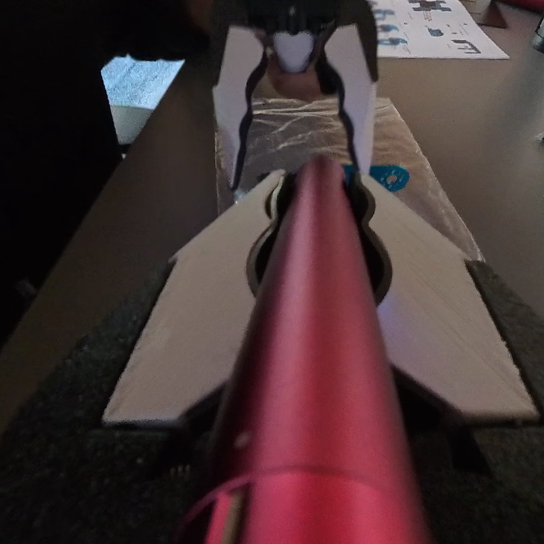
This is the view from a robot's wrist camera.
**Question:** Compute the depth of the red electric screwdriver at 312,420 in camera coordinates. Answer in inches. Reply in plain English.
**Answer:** The red electric screwdriver at 312,420 appears at a camera distance of 2.0 inches.

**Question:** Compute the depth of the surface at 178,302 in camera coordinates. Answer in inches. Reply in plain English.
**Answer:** The surface at 178,302 appears at a camera distance of 3.5 inches.

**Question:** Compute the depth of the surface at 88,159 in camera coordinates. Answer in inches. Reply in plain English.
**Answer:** The surface at 88,159 appears at a camera distance of 13.0 inches.

